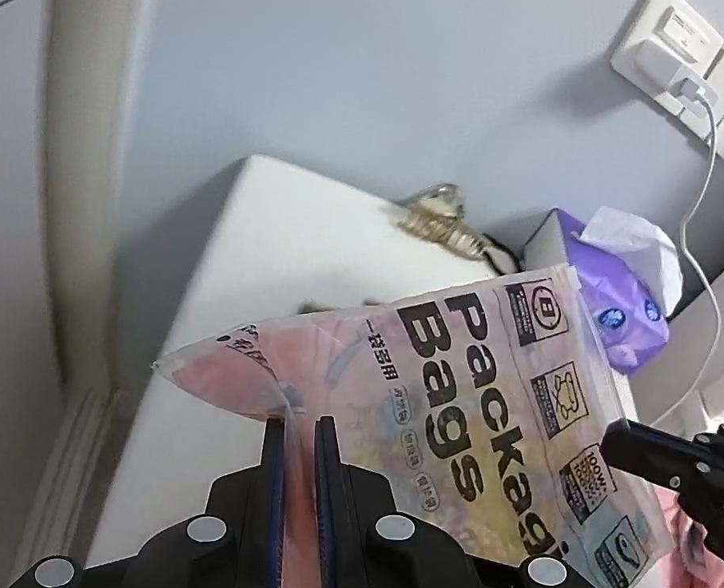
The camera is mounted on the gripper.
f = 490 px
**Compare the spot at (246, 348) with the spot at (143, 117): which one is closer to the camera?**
the spot at (246, 348)

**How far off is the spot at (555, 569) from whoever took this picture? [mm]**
69 millimeters

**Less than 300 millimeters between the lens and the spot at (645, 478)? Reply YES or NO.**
YES

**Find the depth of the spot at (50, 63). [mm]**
285 millimeters

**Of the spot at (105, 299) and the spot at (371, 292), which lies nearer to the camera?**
the spot at (371, 292)

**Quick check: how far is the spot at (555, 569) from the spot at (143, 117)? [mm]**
411 millimeters

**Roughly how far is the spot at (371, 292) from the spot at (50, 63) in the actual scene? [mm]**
295 millimeters

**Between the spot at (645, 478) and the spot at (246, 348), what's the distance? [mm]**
165 millimeters

